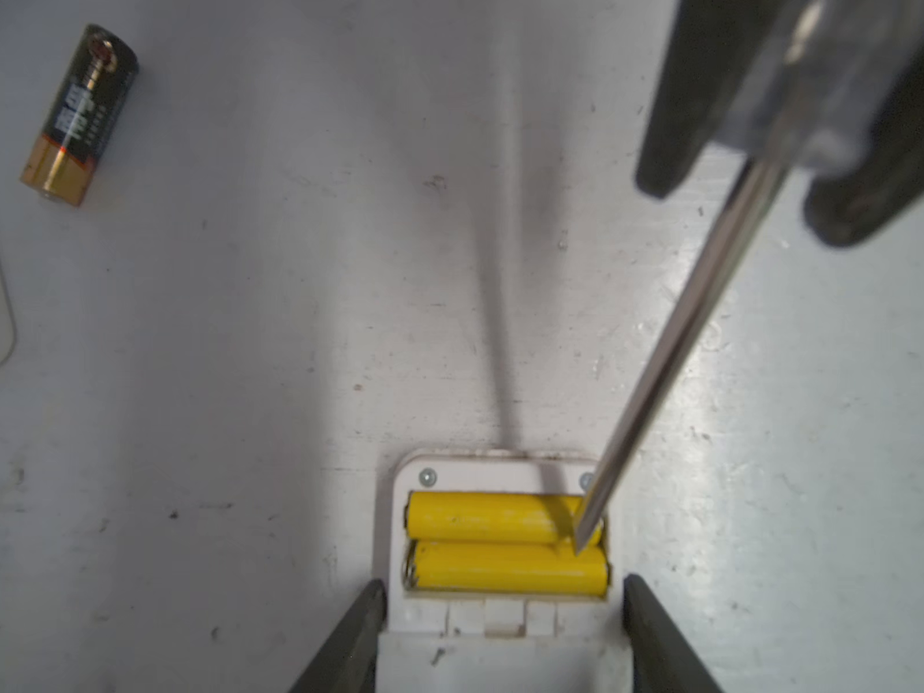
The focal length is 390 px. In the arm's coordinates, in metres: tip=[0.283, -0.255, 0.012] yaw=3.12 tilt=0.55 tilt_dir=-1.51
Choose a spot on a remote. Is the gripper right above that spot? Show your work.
Remote: pixel (499, 644)
Going straight down, the gripper lands at: (484, 599)
Error right in the picture ≈ 0.004 m
Error up in the picture ≈ -0.003 m
Picture right, in the arm's axes = (cos(yaw), sin(yaw)) = (cos(3.12), sin(3.12)) = (-1.000, 0.022)
Picture up, in the arm's axes = (-sin(yaw), cos(yaw)) = (-0.022, -1.000)
Move = error right × picture right + error up × picture up = 0.004 × (-1.000, 0.022) + (-0.003) × (-0.022, -1.000) = (-0.004, 0.003) m
New position = tip + move = (0.283, -0.255) + (-0.004, 0.003) = (0.279, -0.252) m
Length of the move = √((-0.004)² + 0.003²) = 0.005 m
Lined up (within 0.02 m)? 0.005 < 0.02, so yes
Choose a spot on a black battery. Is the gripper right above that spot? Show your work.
Black battery: pixel (81, 114)
Going straight down, the gripper lands at: (484, 599)
Error right in the picture ≈ -0.104 m
Error up in the picture ≈ 0.115 m
Picture right, in the arm's axes = (cos(yaw), sin(yaw)) = (cos(3.12), sin(3.12)) = (-1.000, 0.022)
Picture up, in the arm's axes = (-sin(yaw), cos(yaw)) = (-0.022, -1.000)
Move = error right × picture right + error up × picture up = -0.104 × (-1.000, 0.022) + 0.115 × (-0.022, -1.000) = (0.101, -0.117) m
New position = tip + move = (0.283, -0.255) + (0.101, -0.117) = (0.384, -0.372) m
Length of the move = √(0.101² + (-0.117)²) = 0.155 m
Lined up (within 0.02 m)? 0.155 ≥ 0.02, so no
